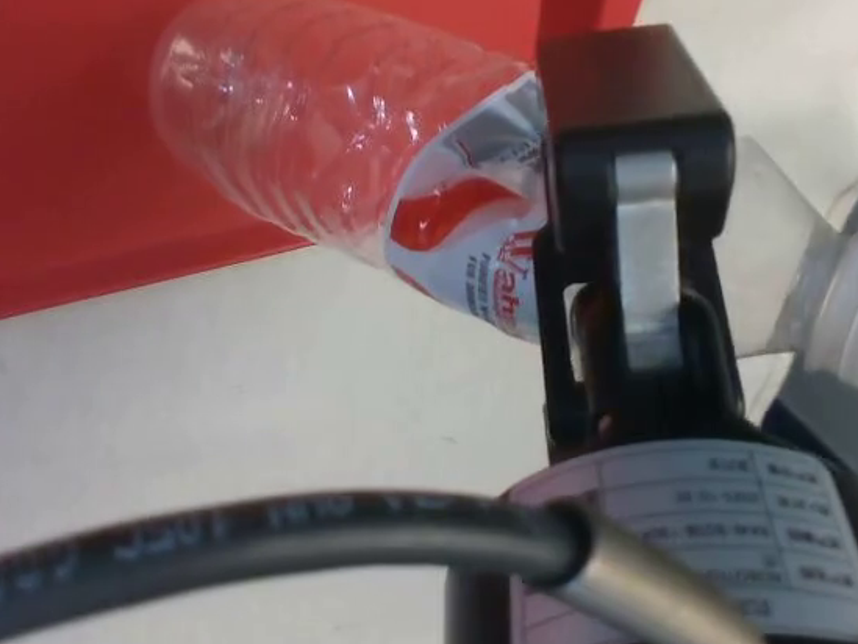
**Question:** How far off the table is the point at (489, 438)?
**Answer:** 0 mm

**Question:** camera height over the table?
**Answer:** 337 mm

